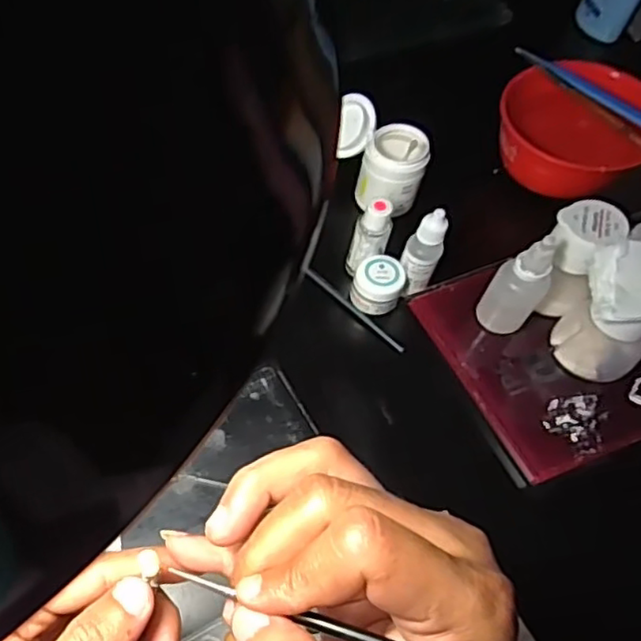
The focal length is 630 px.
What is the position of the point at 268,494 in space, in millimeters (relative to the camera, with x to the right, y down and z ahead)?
(-18, 59, 207)

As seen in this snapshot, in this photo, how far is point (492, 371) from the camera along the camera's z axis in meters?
0.443

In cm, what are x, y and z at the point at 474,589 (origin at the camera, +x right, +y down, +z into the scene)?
(4.1, 7.5, 17.8)

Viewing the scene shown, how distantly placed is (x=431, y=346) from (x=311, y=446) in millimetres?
244

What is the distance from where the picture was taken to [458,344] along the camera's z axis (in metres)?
0.452

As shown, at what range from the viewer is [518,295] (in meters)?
0.435

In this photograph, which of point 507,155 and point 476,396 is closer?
point 476,396

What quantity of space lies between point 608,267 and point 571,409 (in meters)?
0.088

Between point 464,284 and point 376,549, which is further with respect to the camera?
point 464,284

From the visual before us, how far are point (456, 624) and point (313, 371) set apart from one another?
0.258m

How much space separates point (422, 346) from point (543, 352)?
80 millimetres

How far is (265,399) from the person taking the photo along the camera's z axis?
15.69 inches

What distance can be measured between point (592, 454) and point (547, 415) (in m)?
0.033

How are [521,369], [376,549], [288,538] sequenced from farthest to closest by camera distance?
[521,369]
[288,538]
[376,549]

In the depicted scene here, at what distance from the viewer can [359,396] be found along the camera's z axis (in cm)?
42.3

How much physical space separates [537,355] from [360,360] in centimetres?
12.1

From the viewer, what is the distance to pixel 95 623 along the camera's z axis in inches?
7.76

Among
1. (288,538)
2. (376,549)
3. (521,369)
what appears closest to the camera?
(376,549)

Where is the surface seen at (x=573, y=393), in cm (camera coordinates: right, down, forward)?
(15.4, 5.0, 43.8)

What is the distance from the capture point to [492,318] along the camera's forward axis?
17.80 inches

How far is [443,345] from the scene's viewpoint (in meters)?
0.451

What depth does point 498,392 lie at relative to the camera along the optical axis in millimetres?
432
